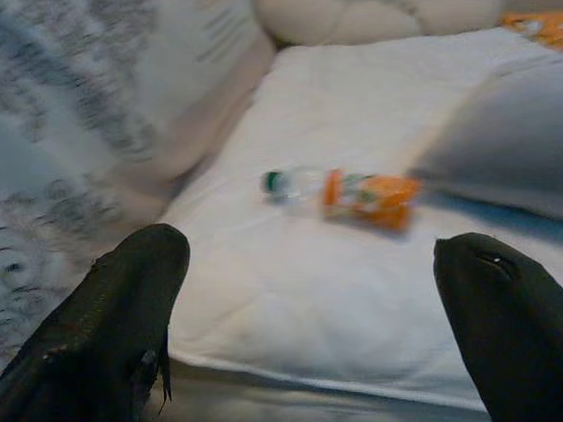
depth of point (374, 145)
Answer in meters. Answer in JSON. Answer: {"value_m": 0.61}
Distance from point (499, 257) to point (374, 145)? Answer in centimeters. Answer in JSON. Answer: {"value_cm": 55}
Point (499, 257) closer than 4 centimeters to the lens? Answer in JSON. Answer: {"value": false}
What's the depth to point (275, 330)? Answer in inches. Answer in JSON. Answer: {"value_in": 14}
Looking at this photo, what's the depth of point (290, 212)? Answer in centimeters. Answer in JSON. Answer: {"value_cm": 48}
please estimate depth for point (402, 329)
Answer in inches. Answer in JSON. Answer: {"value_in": 14}
